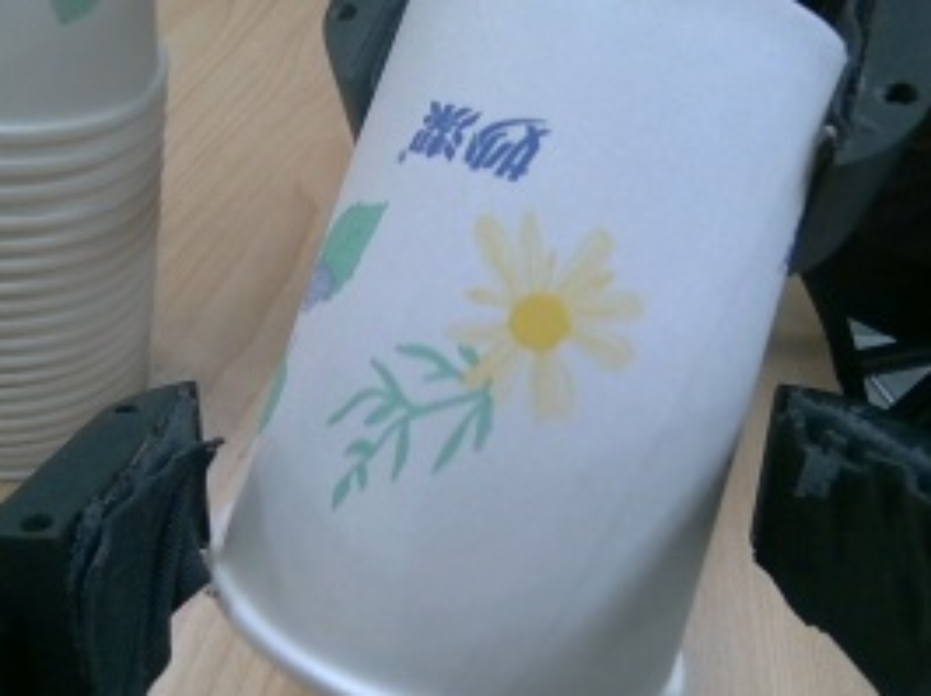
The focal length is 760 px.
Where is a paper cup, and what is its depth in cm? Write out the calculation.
Location: (460, 554)
Opposite edges: (311, 291), (748, 404)
Size in pixels = sqrt((748 - 311)^2 + (404 - 291)^2) = 451 px
Real size ≈ 5.5 cm
Distance = focal length * real size / size in pixels = 760 * 5.5 / 451 = 9.3 cm
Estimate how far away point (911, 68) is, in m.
0.09
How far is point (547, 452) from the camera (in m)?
0.09
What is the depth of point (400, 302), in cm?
9.1
